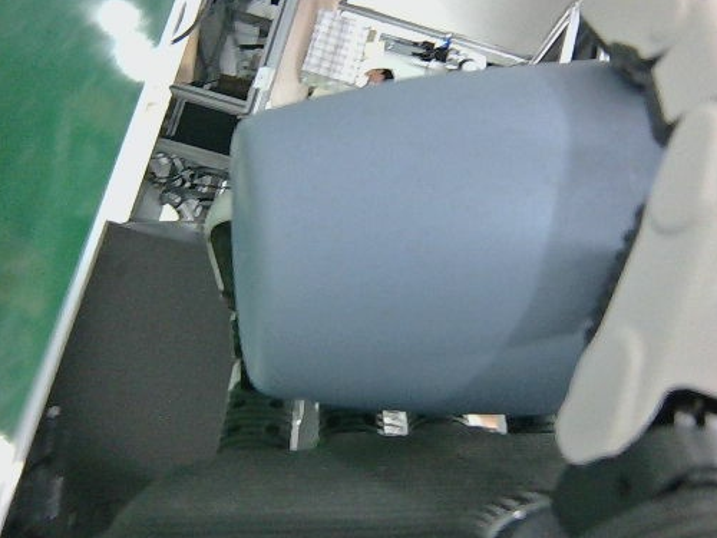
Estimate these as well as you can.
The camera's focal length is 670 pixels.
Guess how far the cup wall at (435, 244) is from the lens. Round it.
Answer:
0.10 meters or so.
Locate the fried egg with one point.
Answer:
I can't find the fried egg in this picture.
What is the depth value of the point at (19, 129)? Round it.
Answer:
Roughly 0.19 meters from the viewpoint.
